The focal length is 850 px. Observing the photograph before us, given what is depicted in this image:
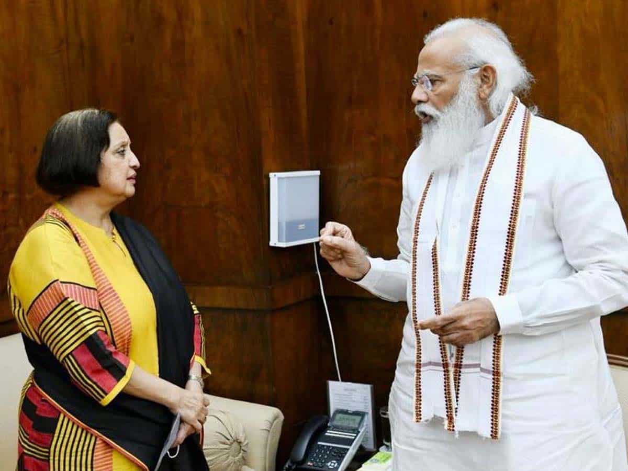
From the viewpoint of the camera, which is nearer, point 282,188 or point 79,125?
point 79,125

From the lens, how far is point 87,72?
3268 mm

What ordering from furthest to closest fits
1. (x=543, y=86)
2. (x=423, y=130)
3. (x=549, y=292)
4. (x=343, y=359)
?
(x=343, y=359) > (x=543, y=86) > (x=423, y=130) > (x=549, y=292)

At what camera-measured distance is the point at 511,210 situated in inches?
73.9

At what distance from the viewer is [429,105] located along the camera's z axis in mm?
2070

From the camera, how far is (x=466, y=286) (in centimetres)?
191

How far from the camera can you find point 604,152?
2.81 m

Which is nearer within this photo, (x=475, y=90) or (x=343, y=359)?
(x=475, y=90)

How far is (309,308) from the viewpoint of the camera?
11.0 ft

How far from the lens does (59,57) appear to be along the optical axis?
10.3ft

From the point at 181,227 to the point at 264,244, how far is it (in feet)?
1.17

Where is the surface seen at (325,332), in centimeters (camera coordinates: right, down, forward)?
(5, 39, 343)

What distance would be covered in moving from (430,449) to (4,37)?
6.49ft

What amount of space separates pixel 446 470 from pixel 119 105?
6.58 feet

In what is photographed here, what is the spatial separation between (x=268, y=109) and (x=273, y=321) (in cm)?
78

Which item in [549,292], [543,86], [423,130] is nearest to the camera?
[549,292]

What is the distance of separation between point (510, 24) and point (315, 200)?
0.96m

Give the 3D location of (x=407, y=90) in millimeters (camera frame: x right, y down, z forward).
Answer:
(345, -535, 3154)

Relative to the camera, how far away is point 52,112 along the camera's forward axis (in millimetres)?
3082

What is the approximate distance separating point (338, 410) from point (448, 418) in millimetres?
1214

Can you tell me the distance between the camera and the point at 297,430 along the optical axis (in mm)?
3293

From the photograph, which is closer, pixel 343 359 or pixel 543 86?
pixel 543 86

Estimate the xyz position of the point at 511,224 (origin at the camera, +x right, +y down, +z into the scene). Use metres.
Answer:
(0.43, -0.02, 1.87)
